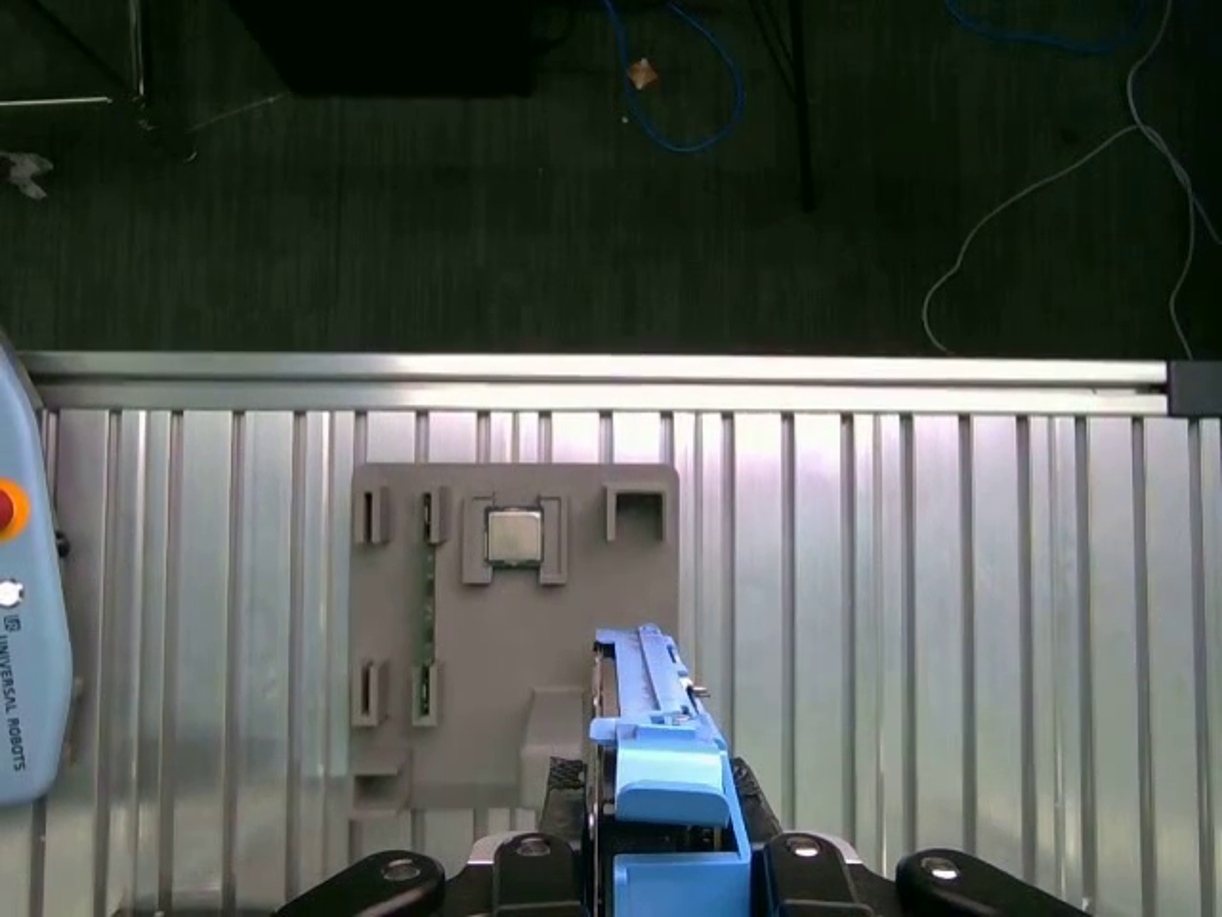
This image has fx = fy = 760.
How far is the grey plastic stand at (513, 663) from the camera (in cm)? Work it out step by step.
Physical span ≈ 21.4 cm
Edges: (513, 467), (513, 807)
Span in the image = 807 - 467 = 340 px
Depth = focal length · physical span / span in the image = 760 · 21.4 / 340 = 47.8 cm
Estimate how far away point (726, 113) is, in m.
1.33
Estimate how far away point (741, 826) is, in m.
0.12
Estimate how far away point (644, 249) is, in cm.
131.1
